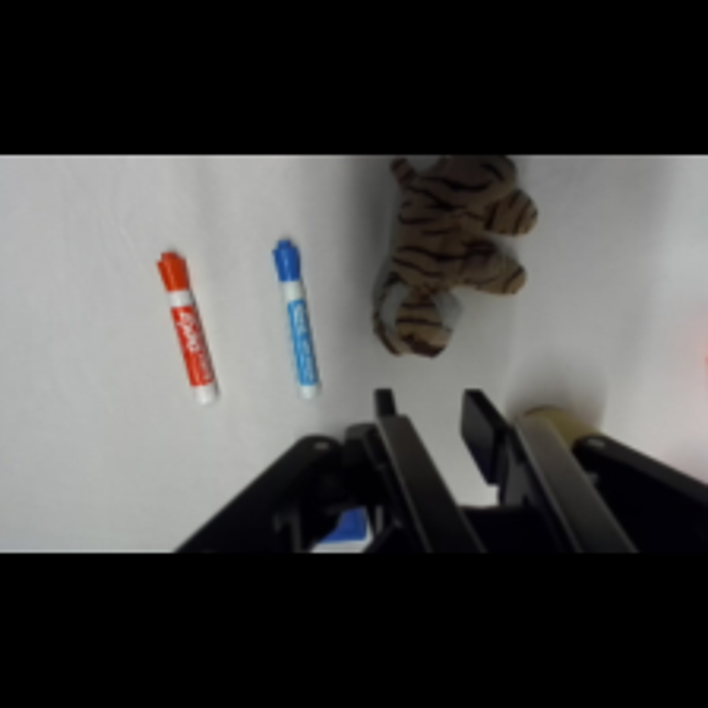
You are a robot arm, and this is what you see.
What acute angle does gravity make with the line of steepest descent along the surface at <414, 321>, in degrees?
84 degrees

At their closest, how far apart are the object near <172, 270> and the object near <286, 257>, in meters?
0.070 m

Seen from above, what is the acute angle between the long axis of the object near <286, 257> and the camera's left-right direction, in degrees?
81 degrees

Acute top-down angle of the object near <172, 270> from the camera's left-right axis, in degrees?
80 degrees

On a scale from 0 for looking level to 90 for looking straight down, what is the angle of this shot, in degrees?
74 degrees

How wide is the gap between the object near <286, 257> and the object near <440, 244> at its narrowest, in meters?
0.054 m

